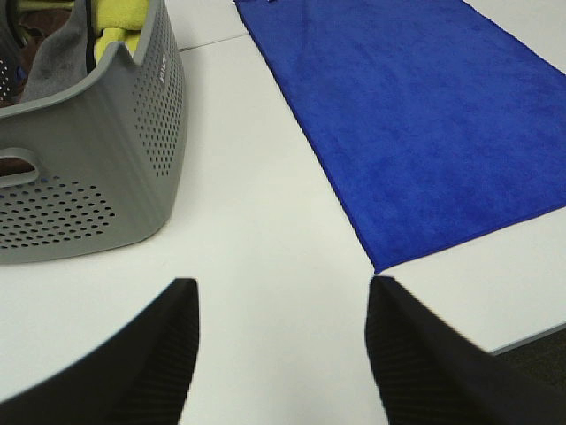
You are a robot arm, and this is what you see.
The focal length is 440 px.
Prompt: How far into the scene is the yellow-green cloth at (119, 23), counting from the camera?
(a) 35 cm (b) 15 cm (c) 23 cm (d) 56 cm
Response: d

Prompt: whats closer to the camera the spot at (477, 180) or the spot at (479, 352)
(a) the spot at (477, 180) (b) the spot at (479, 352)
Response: b

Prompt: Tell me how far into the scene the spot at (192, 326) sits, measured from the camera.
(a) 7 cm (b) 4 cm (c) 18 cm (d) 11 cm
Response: d

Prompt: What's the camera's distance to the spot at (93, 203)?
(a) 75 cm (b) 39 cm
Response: b

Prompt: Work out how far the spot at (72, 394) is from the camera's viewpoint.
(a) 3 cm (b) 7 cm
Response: b

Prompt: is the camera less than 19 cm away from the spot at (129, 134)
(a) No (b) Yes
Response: a

